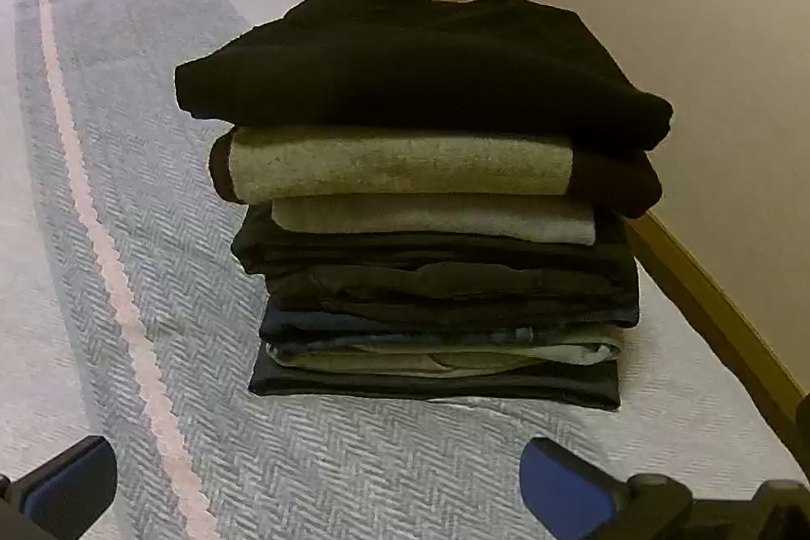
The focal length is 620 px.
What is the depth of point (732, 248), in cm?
119.3
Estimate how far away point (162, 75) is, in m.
0.781
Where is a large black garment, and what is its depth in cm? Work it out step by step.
Position in the image: (268, 249)
Endpoints: (233, 240), (627, 241)
Apparent size = √((627 − 233)² + (241 − 240)²) = 394 px
Real size ≈ 27.8 cm
Distance = focal length × real size ÷ apparent size = 620 × 27.8 ÷ 394 = 43.7 cm
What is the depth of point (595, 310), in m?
0.414
